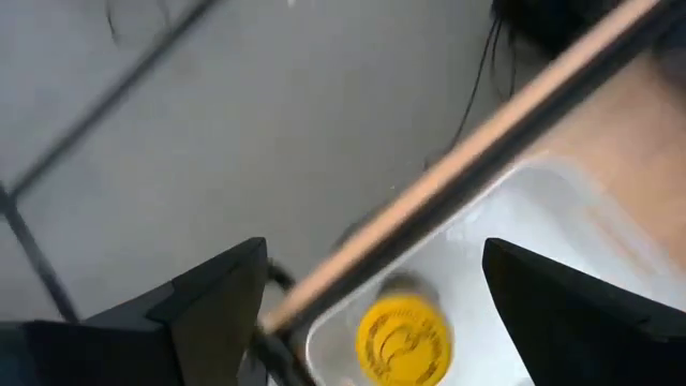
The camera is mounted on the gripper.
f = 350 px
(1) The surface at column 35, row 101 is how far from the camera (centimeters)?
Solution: about 149.3 centimeters
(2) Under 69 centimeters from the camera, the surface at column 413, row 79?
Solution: no
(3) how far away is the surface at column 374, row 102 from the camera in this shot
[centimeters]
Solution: about 117.3 centimeters
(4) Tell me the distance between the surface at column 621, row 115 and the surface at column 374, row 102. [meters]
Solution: about 0.953 meters
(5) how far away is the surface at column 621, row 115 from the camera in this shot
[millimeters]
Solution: about 262 millimeters
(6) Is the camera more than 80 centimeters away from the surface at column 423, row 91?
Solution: yes
